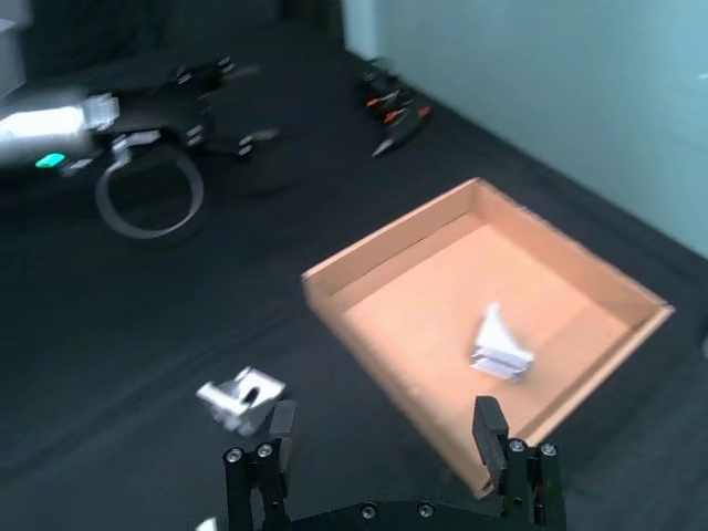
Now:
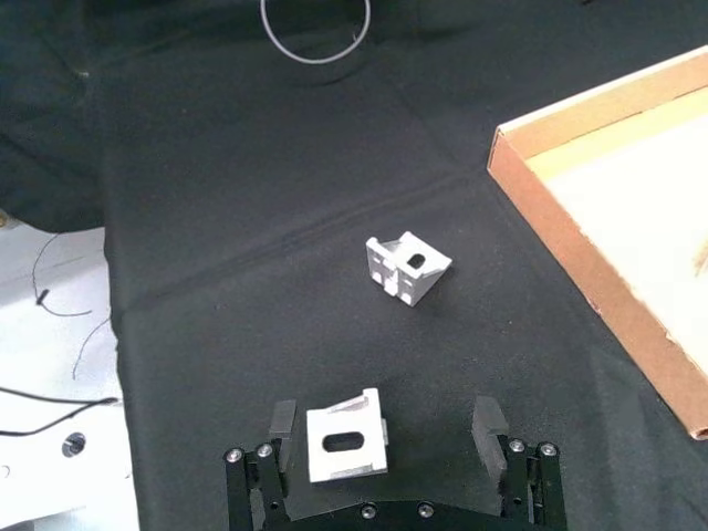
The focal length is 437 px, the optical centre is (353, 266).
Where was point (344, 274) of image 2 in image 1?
[193, 417]
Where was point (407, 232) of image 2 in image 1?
[248, 367]
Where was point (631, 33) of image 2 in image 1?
[407, 180]
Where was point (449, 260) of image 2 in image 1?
[283, 385]
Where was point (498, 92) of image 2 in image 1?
[313, 237]
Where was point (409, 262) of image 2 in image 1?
[246, 398]
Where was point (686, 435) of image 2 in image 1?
[473, 496]
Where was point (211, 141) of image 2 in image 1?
[65, 314]
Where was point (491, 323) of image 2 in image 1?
[320, 434]
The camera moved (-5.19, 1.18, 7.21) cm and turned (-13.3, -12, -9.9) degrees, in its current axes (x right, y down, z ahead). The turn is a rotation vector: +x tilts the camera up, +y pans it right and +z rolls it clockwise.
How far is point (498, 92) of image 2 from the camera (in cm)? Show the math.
Match in image 1: (313, 237)
Lens distortion: small
Without the rotation = (313, 237) rotated by (13.3, 12, 9.9) degrees = (420, 133)
Shift in x = 420 - 498 = -78 px
Pixels from centre = 420 - 353 = 67 px
Depth = (focal length * move right - pixels from centre * move ahead) / shift = (437 * (-5.19) - 67 * 7.21) / (-78) = (-2268.03 - 483.07) / (-78) = -2751.1 / (-78) = 35.3 cm
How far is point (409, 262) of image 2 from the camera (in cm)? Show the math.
Match in image 1: (246, 398)
Lens distortion: small
Without the rotation = (246, 398) rotated by (13.3, 12, 9.9) degrees = (331, 279)
Shift in x = 331 - 409 = -78 px
Pixels from centre = 331 - 353 = -22 px
Depth = (focal length * move right - pixels from centre * move ahead) / shift = (437 * (-5.19) - (-22) * 7.21) / (-78) = (-2268.03 - (-158.62)) / (-78) = -2109.41 / (-78) = 27.0 cm
